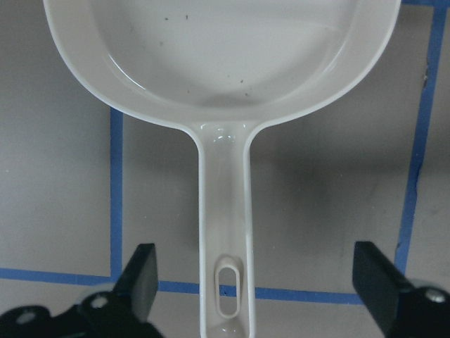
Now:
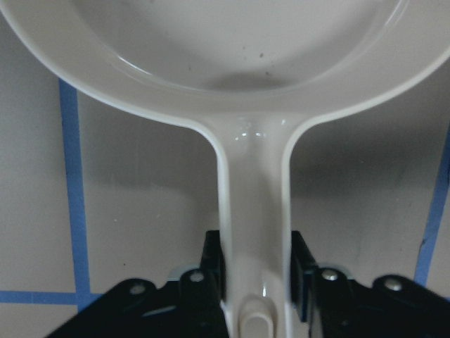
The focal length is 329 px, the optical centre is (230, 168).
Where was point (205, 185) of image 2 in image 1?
hidden
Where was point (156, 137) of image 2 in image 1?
[178, 152]
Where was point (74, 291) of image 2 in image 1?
[109, 275]
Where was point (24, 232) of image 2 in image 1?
[75, 225]
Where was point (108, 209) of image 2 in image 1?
[139, 208]
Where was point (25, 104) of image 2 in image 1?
[84, 127]
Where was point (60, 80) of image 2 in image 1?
[110, 109]
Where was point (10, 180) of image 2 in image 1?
[68, 183]
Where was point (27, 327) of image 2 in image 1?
[69, 305]
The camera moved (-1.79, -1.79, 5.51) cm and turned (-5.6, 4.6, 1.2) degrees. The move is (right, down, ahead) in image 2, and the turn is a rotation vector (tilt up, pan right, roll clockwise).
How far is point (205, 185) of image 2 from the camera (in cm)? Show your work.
Match in image 1: hidden, so can't triangulate
Depth by eye ~ 21.0 cm
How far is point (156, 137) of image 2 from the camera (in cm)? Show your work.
Match in image 1: (178, 152)
Lens distortion: small
Without the rotation = (178, 152) rotated by (5.6, -4.6, -1.2) degrees = (149, 120)
Disparity in y = 120 - 137 = -17 px
Pixels from centre = 120 - 168 = -48 px
Depth = (focal length * move down - pixels from centre * move ahead) / disparity = (329 * (-1.79) - (-48) * 5.51) / (-17) = (-588.91 - (-264.48)) / (-17) = -324.43 / (-17) = 19.1 cm
